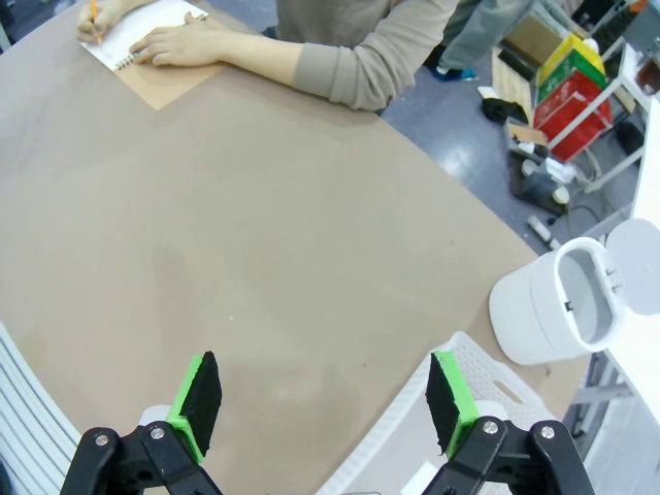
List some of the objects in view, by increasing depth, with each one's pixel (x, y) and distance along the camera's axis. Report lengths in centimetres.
white plastic basket: [402, 444]; 39.3 cm
white trash bin: [572, 301]; 44.1 cm
spiral notebook: [158, 87]; 49.2 cm
red box: [576, 92]; 150.7 cm
green box: [573, 61]; 159.5 cm
yellow box: [571, 42]; 169.9 cm
cardboard box: [532, 38]; 195.9 cm

